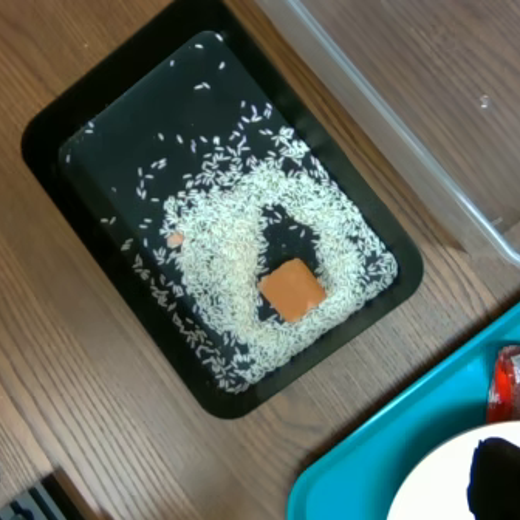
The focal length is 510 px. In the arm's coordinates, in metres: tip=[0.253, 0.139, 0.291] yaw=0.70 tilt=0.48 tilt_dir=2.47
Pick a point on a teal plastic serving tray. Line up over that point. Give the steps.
Teal plastic serving tray: at (344, 492)
Spot straight below the gripper: (270, 329)
Gap right in the picture ~ 0.058 m
Gap up in the picture ~ -0.125 m
Picture right, in the arm's axes = (cos(yaw), sin(yaw)) = (cos(0.70), sin(0.70)) = (0.765, 0.644)
Picture up, in the arm's axes = (-sin(yaw), cos(yaw)) = (-0.644, 0.765)
Move = gap right * picture right + gap up * picture up = 0.058 * (0.765, 0.644) + (-0.125) * (-0.644, 0.765) = (0.125, -0.058) m
Goal = tip + move = (0.253, 0.139) + (0.125, -0.058) = (0.378, 0.081) m
Length of the move = sqrt(0.125**2 + (-0.058)**2) = 0.138 m
Lined up before moving (within 0.02 m)? 0.138 >= 0.02, so no
